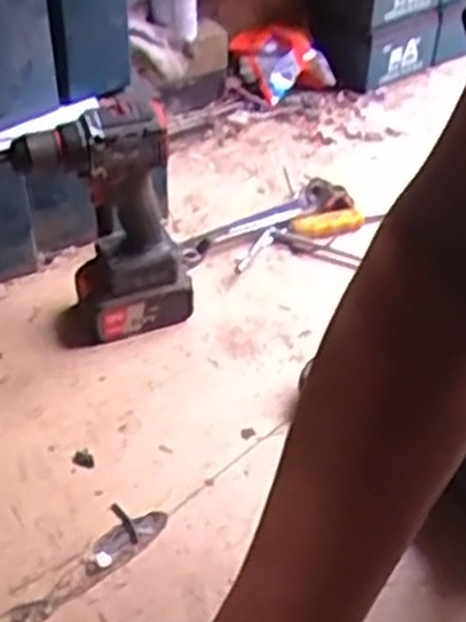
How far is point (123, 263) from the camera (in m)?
0.820
